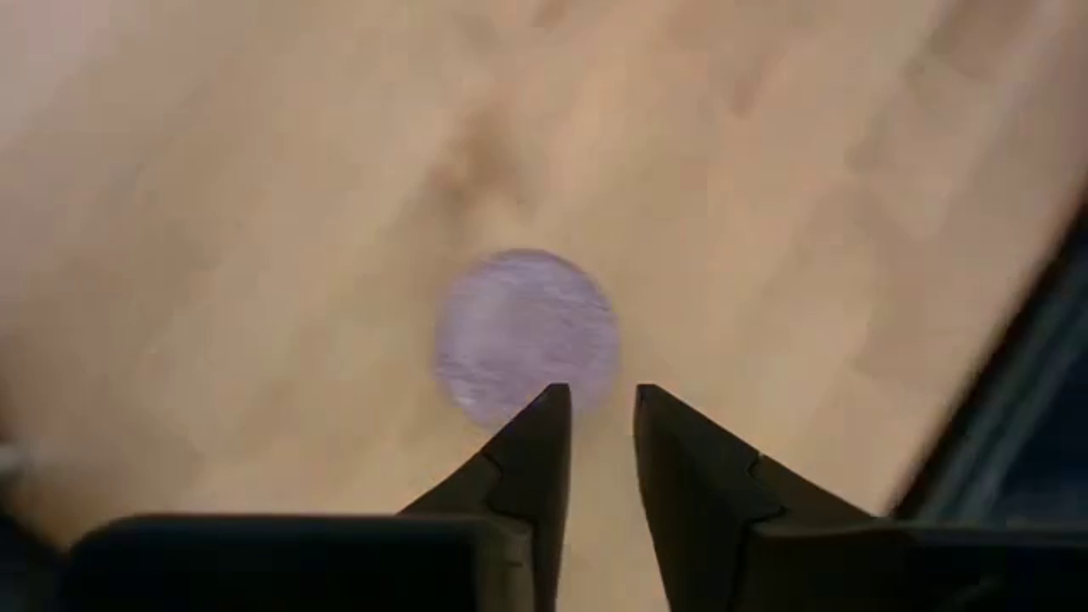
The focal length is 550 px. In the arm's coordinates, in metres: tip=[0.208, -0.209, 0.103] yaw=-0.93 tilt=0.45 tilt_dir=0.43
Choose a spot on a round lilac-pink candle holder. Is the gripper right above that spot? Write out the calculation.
Round lilac-pink candle holder: pixel (522, 334)
Spot straight below the gripper: (545, 384)
Gap right in the image ≈ -0.011 m
Gap up in the image ≈ 0.018 m
Image right, in the arm's axes = (cos(yaw), sin(yaw)) = (cos(-0.93), sin(-0.93)) = (0.598, -0.802)
Image up, in the arm's axes = (-sin(yaw), cos(yaw)) = (0.802, 0.598)
Move = gap right × image right + gap up × image up = -0.011 × (0.598, -0.802) + 0.018 × (0.802, 0.598) = (0.008, 0.020) m
Goal = tip + move = (0.208, -0.209) + (0.008, 0.020) = (0.216, -0.189) m
Distance to move = √(0.008² + 0.020²) = 0.022 m
Lined up (within 0.02 m)? 0.022 ≥ 0.02, so no
